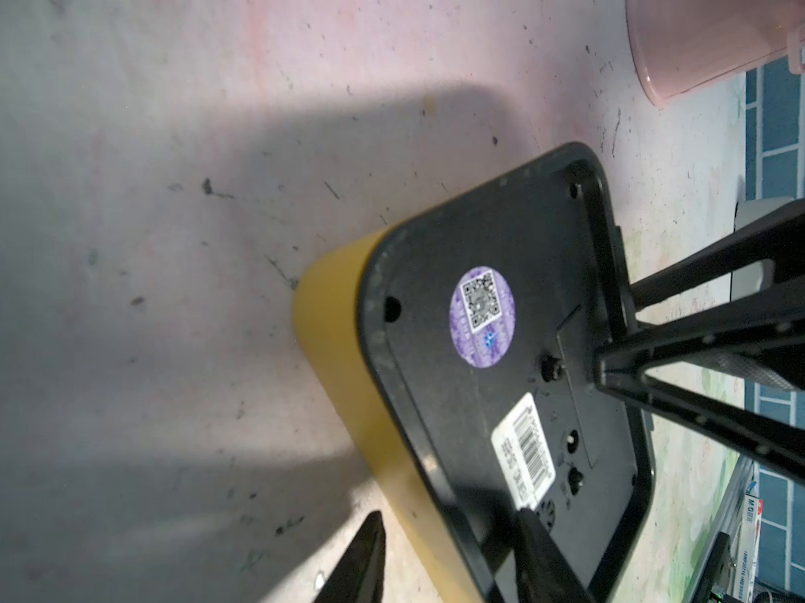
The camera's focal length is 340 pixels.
Q1. Say left or right: where is the barcode label at (529, 459) relative to the gripper in the picture?
A1. Right.

Q2. If the robot picked up the round purple sticker at (481, 316) and carried it over to the barcode label at (529, 459), would it move up or down in the image?
A2. Down.

